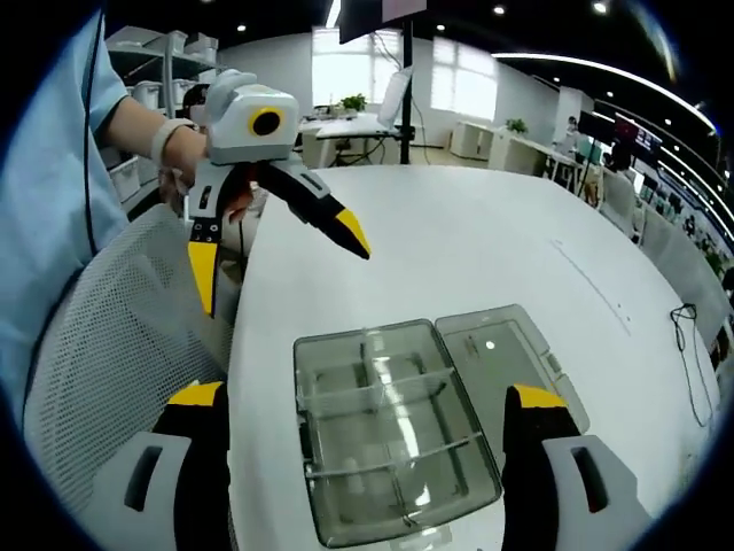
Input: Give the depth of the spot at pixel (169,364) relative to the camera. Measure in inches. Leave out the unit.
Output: 7.0
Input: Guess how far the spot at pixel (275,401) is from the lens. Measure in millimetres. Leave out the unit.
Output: 184
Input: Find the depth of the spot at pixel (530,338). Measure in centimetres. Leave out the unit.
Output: 20.1
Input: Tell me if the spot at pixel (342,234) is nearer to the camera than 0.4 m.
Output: yes
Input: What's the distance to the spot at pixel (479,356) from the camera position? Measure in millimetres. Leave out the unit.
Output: 190
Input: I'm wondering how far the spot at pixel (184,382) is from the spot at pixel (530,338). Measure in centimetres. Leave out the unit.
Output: 36.3
